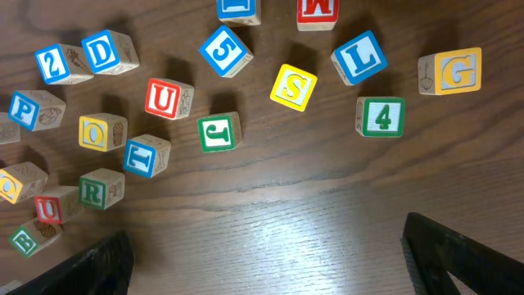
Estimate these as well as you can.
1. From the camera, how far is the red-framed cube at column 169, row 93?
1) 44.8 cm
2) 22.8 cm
2) 22.8 cm
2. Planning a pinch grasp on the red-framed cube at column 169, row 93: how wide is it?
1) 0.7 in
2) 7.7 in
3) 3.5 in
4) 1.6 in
4) 1.6 in
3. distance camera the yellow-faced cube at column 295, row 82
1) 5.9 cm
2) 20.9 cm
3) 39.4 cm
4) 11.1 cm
2) 20.9 cm
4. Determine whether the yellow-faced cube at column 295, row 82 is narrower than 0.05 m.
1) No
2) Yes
2) Yes
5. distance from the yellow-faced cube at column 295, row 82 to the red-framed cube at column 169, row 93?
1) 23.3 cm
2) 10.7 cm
2) 10.7 cm
